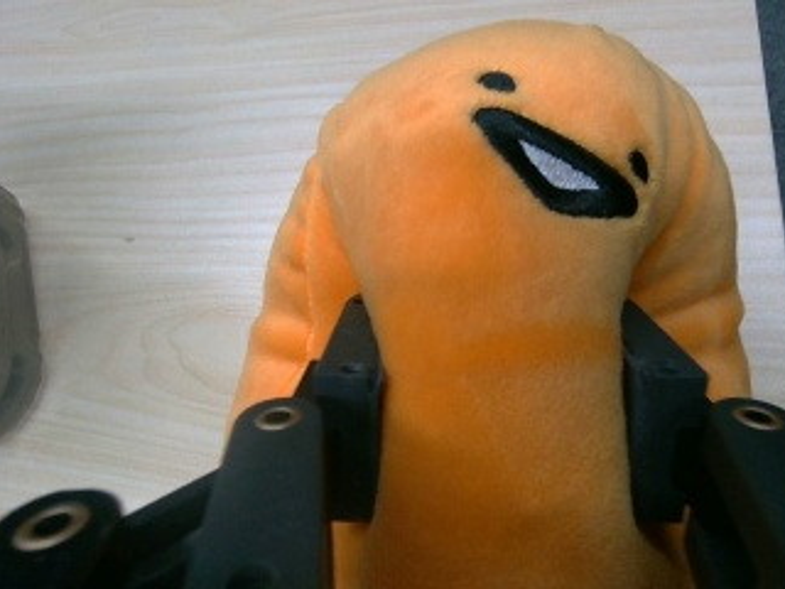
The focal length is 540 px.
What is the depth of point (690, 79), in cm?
20.3
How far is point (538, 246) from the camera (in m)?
0.07
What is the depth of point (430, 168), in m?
0.07
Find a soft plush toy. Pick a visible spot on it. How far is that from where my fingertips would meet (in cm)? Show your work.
Where the fingertips would meet: pixel (480, 325), depth ≈ 11.2 cm
Soft plush toy: pixel (513, 195), depth ≈ 7.0 cm
Ahead = object depth - fingertip depth = 7.0 - 11.2 = -4.2 cm
Right of the fingertips ≈ 0.1 cm
Down from the fingertips ≈ -1.9 cm
Total distance = √(ahead² + right² + down²) = √((-4.2)² + 0.1² + (-1.9)²) = 4.6 cm
